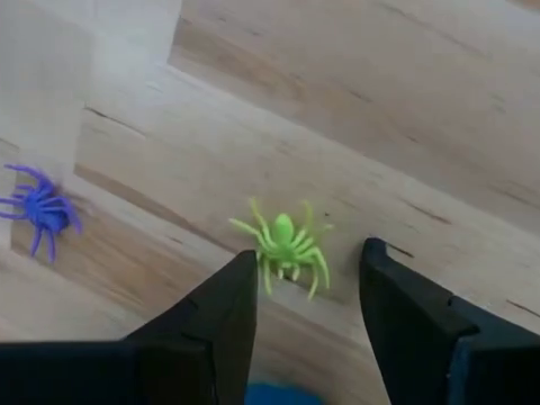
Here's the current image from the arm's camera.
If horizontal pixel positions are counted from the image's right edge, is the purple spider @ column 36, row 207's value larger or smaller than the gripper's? larger
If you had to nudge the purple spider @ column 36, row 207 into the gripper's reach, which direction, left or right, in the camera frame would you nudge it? right
